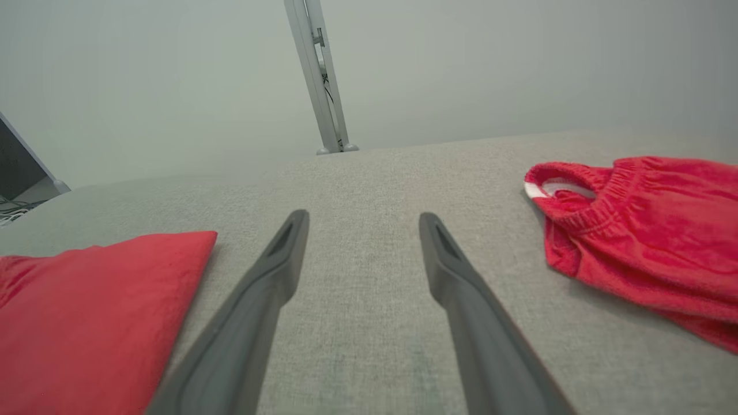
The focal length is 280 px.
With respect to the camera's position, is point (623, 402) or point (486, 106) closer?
point (623, 402)

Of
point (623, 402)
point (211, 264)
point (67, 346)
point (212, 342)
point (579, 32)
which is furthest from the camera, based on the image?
point (579, 32)

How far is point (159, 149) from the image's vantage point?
78.8cm

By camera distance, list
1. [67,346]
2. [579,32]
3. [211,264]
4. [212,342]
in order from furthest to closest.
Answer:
1. [579,32]
2. [211,264]
3. [67,346]
4. [212,342]

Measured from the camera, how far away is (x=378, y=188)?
0.303m

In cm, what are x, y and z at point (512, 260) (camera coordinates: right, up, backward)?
(10.2, -4.0, -19.9)

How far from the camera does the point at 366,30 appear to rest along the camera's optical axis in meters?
0.581

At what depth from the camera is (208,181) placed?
40.4 centimetres

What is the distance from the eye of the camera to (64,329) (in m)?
0.172

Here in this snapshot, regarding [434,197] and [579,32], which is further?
[579,32]

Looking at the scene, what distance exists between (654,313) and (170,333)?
296 mm

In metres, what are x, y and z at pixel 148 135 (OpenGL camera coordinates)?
(-0.597, 0.187, -0.765)

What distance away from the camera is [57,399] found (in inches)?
5.53

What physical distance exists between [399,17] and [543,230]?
52.4cm

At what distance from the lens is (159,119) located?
2.403ft

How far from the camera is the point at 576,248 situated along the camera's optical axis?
0.602 ft

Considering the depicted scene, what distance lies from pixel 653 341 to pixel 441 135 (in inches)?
23.30

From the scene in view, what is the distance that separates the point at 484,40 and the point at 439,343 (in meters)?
0.604

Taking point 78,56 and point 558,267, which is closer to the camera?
point 558,267

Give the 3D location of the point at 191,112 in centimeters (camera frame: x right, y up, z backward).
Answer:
(-44.2, 22.9, -71.1)

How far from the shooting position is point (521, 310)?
170mm

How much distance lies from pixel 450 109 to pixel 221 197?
520 millimetres

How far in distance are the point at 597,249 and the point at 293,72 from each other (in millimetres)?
639
